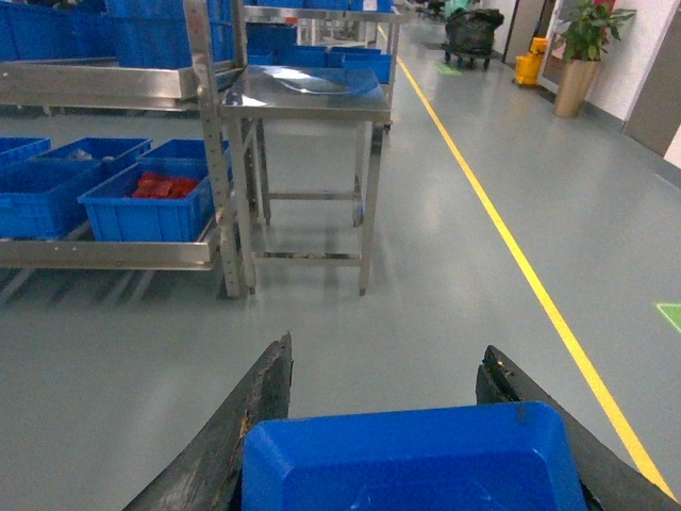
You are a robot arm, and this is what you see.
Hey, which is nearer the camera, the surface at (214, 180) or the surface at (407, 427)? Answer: The surface at (407, 427)
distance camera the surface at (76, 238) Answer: 1.45 metres
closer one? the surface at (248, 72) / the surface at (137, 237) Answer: The surface at (137, 237)
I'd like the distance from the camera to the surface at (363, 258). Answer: 1.72 metres
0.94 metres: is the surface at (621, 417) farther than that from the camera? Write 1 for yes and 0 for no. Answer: 1
